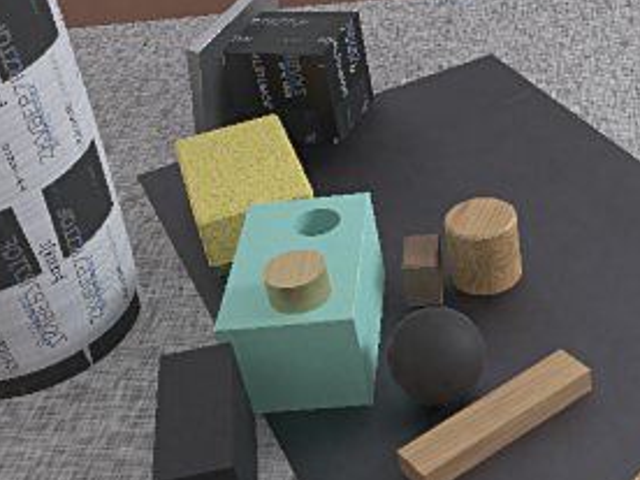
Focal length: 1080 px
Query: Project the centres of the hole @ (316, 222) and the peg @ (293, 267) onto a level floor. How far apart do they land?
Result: ~56 millimeters
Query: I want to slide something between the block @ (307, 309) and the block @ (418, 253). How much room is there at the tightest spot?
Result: ~13 millimeters
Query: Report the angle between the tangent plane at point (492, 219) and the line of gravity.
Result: ~89 deg
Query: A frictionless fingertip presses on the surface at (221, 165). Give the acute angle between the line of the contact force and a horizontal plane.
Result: ~90 deg
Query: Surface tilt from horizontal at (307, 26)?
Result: ~0 deg
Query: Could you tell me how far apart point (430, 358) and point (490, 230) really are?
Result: ~91 millimeters
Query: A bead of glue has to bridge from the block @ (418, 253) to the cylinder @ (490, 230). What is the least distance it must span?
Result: ~4 millimeters
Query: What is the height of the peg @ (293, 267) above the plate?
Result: ~15 millimeters
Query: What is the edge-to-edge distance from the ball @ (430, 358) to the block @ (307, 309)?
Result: ~10 millimeters
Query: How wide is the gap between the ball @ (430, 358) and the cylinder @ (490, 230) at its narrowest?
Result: ~47 millimeters
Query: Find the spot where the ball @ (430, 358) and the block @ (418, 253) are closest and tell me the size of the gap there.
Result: ~40 millimeters
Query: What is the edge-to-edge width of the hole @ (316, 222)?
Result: ~23 millimeters
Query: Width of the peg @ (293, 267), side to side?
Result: ~28 millimeters
